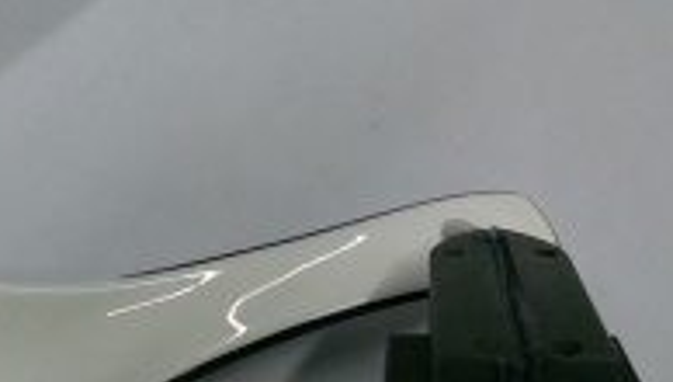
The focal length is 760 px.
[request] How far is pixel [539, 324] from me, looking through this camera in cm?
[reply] 7.7 cm
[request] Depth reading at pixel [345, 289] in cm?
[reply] 10.1 cm
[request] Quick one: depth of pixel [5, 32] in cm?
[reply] 15.0 cm
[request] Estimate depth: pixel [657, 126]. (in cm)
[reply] 14.4 cm
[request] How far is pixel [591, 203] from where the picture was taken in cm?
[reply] 13.4 cm
